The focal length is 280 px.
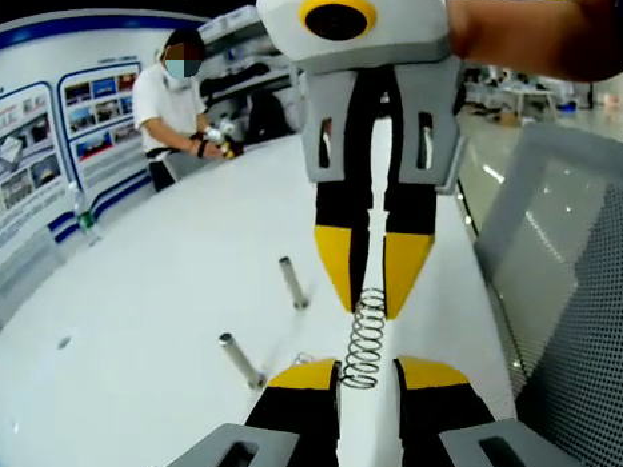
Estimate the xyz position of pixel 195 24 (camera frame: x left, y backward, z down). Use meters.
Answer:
(1.606, -2.627, -2.555)

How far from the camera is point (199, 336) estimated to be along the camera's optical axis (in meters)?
0.280

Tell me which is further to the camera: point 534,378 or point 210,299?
point 210,299

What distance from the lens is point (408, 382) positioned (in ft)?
0.270

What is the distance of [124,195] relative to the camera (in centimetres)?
207.7

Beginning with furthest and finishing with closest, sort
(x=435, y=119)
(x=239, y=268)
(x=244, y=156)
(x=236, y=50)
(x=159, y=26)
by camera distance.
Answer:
1. (x=236, y=50)
2. (x=159, y=26)
3. (x=244, y=156)
4. (x=239, y=268)
5. (x=435, y=119)

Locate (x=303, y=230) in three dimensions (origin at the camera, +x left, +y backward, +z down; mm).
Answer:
(13, -444, -5)

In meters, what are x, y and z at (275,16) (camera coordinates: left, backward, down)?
(0.018, -0.084, -0.081)

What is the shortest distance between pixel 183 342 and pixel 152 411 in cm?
9.3

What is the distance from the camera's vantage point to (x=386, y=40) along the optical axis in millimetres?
91

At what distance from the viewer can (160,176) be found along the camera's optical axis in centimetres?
143.8

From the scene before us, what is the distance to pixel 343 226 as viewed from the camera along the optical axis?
135mm

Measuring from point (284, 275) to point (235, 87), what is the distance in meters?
2.422

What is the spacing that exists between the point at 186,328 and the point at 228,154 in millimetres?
1199

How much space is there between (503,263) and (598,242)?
0.119 metres

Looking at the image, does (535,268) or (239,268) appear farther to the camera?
(239,268)

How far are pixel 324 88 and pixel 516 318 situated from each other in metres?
0.245

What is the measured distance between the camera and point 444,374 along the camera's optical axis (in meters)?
0.081

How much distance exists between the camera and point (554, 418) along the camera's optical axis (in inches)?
4.09

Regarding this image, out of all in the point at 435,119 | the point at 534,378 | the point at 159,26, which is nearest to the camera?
the point at 435,119

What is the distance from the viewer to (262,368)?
0.225m

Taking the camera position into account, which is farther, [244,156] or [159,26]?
[159,26]

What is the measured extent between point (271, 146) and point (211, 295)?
1207 millimetres
